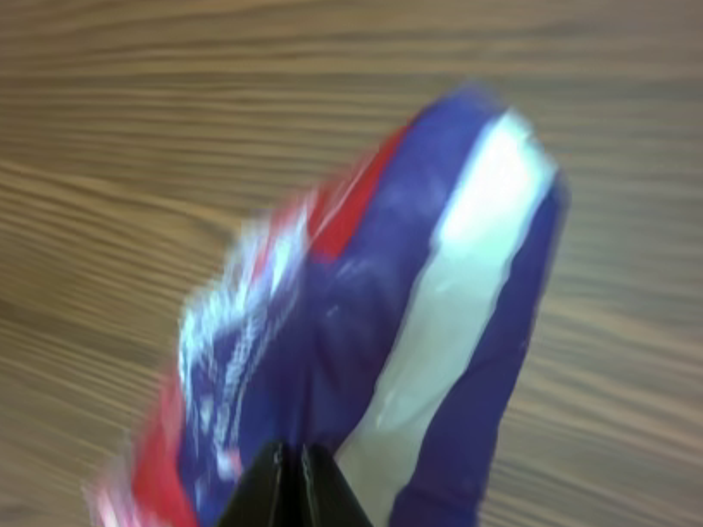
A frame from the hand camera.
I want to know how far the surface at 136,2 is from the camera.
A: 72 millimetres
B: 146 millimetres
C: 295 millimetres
C
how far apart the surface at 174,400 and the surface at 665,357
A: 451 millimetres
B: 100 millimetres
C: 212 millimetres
C
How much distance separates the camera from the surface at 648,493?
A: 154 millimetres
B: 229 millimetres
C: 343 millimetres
B
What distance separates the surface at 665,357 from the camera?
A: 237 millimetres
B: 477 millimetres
A
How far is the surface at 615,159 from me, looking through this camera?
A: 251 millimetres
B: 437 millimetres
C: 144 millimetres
A
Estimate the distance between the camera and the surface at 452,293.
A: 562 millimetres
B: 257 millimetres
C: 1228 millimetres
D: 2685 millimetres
B
